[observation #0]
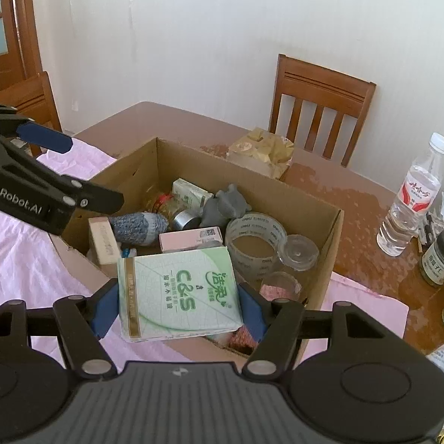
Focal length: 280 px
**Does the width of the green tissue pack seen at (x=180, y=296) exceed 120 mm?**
No

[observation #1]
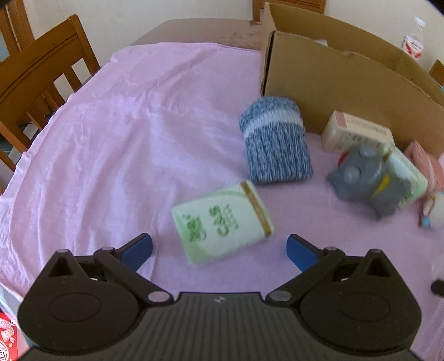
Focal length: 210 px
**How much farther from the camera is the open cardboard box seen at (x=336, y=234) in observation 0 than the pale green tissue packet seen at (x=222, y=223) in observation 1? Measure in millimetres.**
140

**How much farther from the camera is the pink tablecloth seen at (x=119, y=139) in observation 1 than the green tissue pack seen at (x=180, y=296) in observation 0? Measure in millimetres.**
78

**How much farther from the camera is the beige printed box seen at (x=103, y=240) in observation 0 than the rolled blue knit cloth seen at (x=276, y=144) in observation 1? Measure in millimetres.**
145

